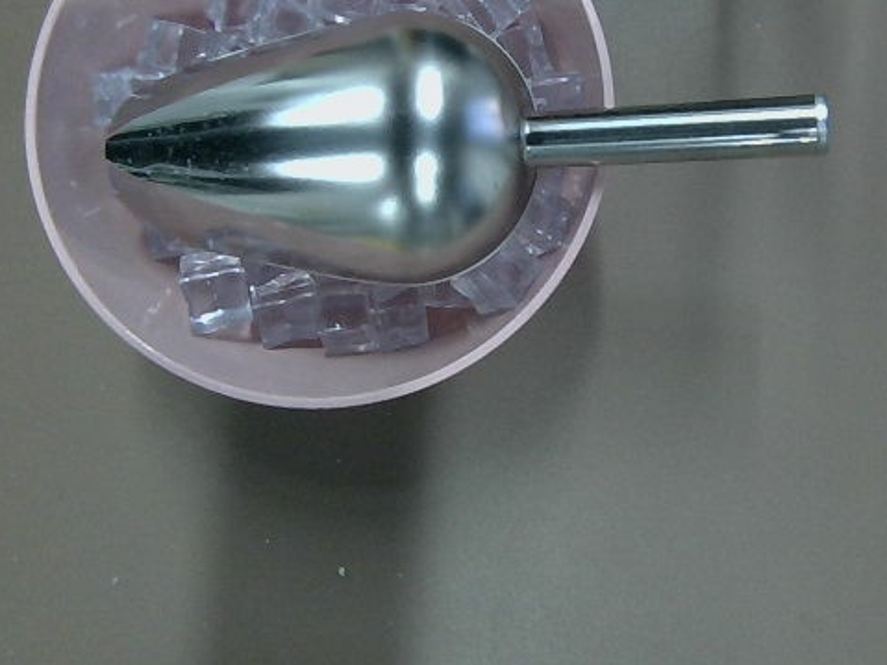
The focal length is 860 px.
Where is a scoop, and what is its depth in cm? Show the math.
Pixel: (373, 149)
Endpoints: (436, 16), (497, 247)
Apparent size = √((497 − 436)² + (247 − 16)²) = 239 px
True size ≈ 7.9 cm
Depth = focal length × true size ÷ apparent size = 860 × 7.9 ÷ 239 = 28.4 cm
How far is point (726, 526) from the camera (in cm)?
37.3
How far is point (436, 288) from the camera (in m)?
0.326
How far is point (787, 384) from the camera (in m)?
0.378
